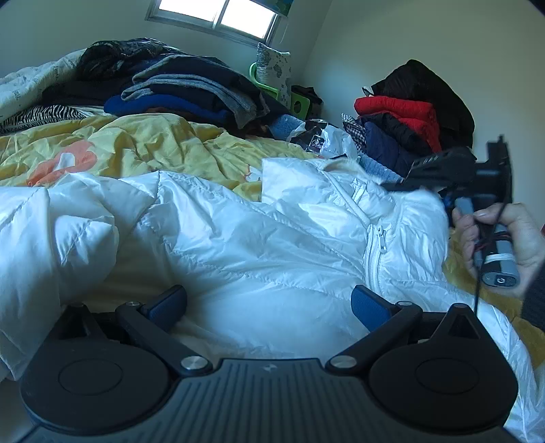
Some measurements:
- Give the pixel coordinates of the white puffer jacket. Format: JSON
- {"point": [272, 238]}
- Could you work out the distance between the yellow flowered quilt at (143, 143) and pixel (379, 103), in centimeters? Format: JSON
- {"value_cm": 144.8}
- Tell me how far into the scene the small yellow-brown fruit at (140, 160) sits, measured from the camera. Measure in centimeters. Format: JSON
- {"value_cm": null}
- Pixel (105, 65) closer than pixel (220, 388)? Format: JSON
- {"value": false}
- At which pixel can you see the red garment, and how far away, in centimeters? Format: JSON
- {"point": [402, 112], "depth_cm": 115.8}
